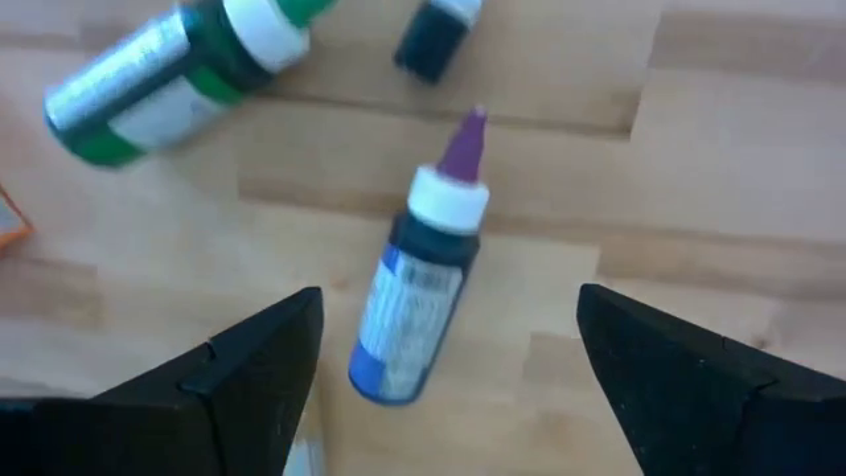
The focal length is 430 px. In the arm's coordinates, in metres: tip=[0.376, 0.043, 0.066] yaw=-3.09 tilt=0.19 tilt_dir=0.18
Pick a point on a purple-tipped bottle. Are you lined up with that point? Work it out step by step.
Purple-tipped bottle: pixel (419, 286)
Spot straight below the gripper: (474, 239)
Offset right in the picture ≈ -0.019 m
Offset up in the picture ≈ -0.017 m
Picture right, in the arm's axes = (cos(yaw), sin(yaw)) = (cos(-3.09), sin(-3.09)) = (-0.999, -0.052)
Picture up, in the arm's axes = (-sin(yaw), cos(yaw)) = (0.052, -0.999)
Move = offset right · picture right + offset up · picture up = -0.019 · (-0.999, -0.052) + (-0.017) · (0.052, -0.999) = (0.018, 0.018) m
Target = tip + move = (0.376, 0.043) + (0.018, 0.018) = (0.394, 0.061) m
Distance to move = √(0.018² + 0.018²) = 0.025 m
Lined up (within 0.02 m)? 0.025 ≥ 0.02, so no
